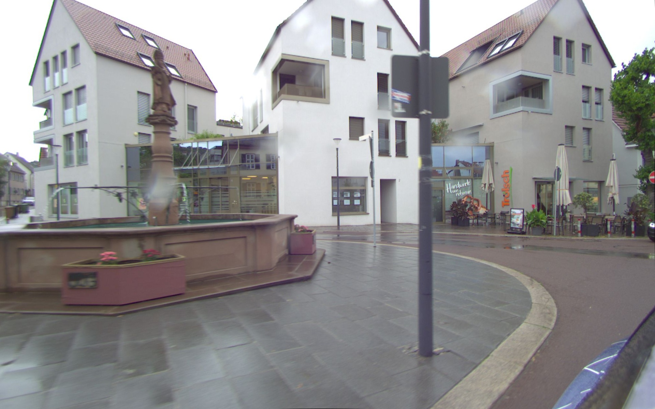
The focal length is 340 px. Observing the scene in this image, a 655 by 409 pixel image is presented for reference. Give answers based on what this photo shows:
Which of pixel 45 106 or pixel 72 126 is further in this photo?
pixel 45 106

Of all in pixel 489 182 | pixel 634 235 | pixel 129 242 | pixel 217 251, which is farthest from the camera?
pixel 489 182

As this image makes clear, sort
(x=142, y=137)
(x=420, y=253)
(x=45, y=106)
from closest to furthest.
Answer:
(x=420, y=253)
(x=142, y=137)
(x=45, y=106)

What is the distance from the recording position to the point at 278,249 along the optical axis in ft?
23.8

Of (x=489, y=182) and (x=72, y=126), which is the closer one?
(x=489, y=182)

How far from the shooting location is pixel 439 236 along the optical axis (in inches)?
565

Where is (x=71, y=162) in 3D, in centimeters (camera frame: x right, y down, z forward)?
(-1856, -273, 2496)

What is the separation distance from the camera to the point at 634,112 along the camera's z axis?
63.7ft

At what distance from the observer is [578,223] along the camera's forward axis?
16.2m

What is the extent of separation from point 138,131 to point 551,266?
25.7 m

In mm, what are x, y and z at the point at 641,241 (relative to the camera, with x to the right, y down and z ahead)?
(12250, 1502, 13047)

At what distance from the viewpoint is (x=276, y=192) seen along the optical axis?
20.7 metres

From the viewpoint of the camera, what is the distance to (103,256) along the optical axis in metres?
4.63

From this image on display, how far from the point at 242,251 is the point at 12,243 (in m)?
3.47

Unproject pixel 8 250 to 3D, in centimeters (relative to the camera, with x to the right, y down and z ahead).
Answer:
(-488, 74, 525)

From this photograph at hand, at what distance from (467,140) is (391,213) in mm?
9130

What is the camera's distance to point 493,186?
70.3 ft

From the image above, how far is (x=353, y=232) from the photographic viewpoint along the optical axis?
15.8m

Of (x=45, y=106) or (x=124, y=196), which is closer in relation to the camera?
(x=124, y=196)

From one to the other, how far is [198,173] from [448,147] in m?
16.9

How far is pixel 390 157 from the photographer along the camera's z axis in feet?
72.2

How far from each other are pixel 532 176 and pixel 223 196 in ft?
65.8

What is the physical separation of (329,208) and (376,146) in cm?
494
